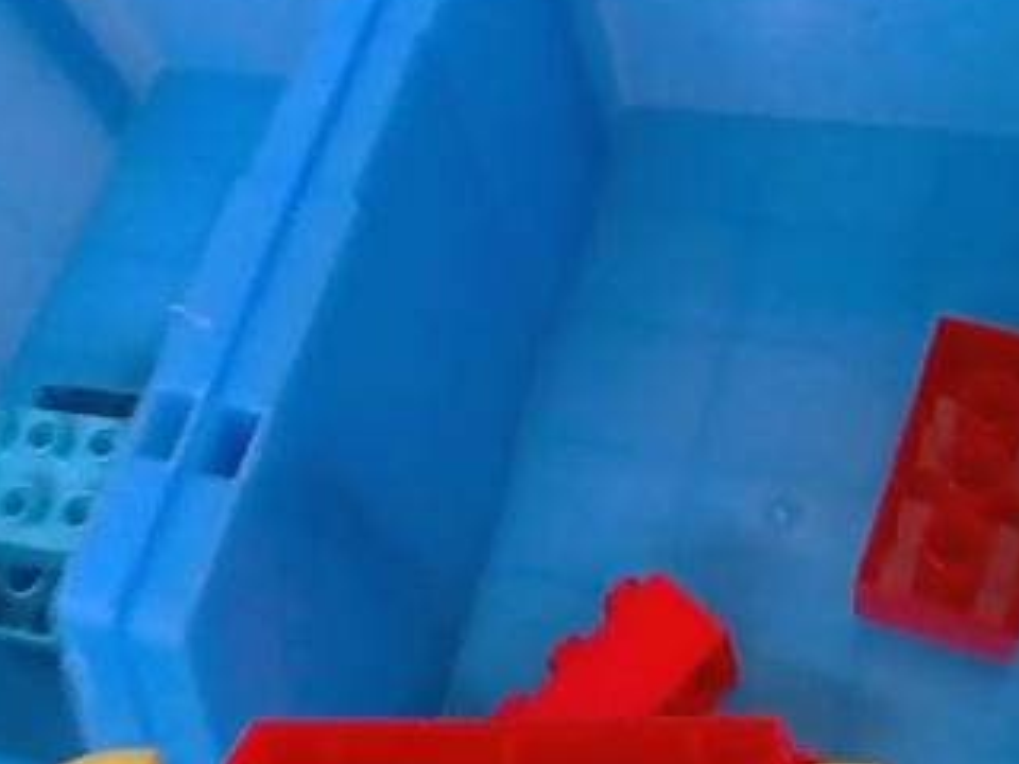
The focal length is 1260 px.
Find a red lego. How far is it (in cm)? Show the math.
Location: (982, 456)
Edges: (932, 638), (1015, 334)
Size in pixels = sqrt((1015 - 932)**2 + (638 - 334)**2) = 315 px
True size ~ 6.6 cm
Distance from the camera = focal length * true size / size in pixels = 1260 * 6.6 / 315 = 26.4 cm
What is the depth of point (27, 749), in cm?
29.4
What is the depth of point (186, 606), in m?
0.18
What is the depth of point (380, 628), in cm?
23.9
